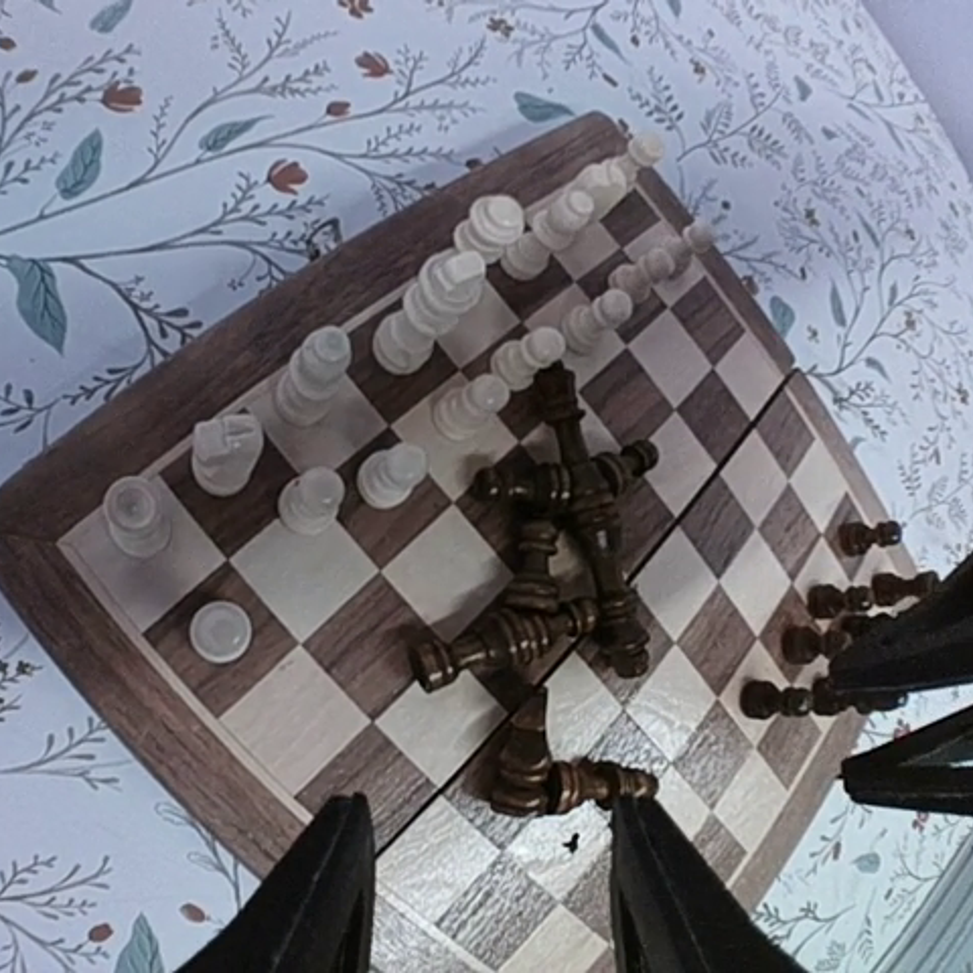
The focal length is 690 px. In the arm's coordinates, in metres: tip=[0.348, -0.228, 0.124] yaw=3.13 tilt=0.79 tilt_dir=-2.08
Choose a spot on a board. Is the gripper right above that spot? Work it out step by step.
Board: at (296, 724)
Where the gripper would land: (344, 740)
Gap right in the image: about -0.013 m
Gap up in the image: about 0.005 m
Image right, in the arm's axes = (cos(yaw), sin(yaw)) = (cos(3.13), sin(3.13)) = (-1.000, 0.012)
Image up, in the arm's axes = (-sin(yaw), cos(yaw)) = (-0.012, -1.000)
Move = gap right * image right + gap up * image up = -0.013 * (-1.000, 0.012) + 0.005 * (-0.012, -1.000) = (0.013, -0.005) m
Target = tip + move = (0.348, -0.228) + (0.013, -0.005) = (0.361, -0.233) m
Length of the move = sqrt(0.013^2 + (-0.005)^2) = 0.014 m
Lined up (within 0.02 m)? 0.014 < 0.02, so yes
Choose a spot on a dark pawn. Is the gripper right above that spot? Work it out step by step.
Dark pawn: at (858, 538)
Where the gripper would land: (344, 740)
Gap right in the image: about 0.219 m
Gap up in the image: about 0.066 m
Image right, in the arm's axes = (cos(yaw), sin(yaw)) = (cos(3.13), sin(3.13)) = (-1.000, 0.012)
Image up, in the arm's axes = (-sin(yaw), cos(yaw)) = (-0.012, -1.000)
Move = gap right * image right + gap up * image up = 0.219 * (-1.000, 0.012) + 0.066 * (-0.012, -1.000) = (-0.220, -0.063) m
Target = tip + move = (0.348, -0.228) + (-0.220, -0.063) = (0.128, -0.291) m
Length of the move = sqrt((-0.220)^2 + (-0.063)^2) = 0.229 m
Lined up (within 0.02 m)? 0.229 >= 0.02, so no
